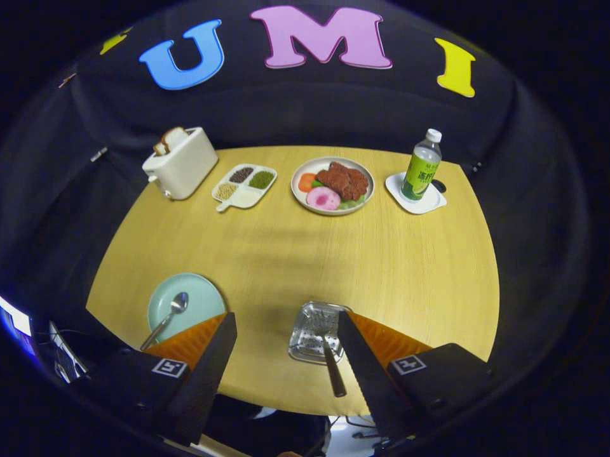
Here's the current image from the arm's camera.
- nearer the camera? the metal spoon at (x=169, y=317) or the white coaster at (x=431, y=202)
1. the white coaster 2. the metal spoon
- 2.
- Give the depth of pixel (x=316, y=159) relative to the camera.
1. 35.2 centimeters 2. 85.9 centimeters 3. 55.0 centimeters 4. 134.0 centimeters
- 3.
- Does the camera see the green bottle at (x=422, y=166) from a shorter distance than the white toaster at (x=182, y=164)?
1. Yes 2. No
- 1.
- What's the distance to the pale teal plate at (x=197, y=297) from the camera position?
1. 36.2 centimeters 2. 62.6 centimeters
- 1.
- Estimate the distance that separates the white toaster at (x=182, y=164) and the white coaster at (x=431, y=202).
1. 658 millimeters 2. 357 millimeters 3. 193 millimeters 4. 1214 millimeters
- 1.
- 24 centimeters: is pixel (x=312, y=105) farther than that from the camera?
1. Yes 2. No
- 1.
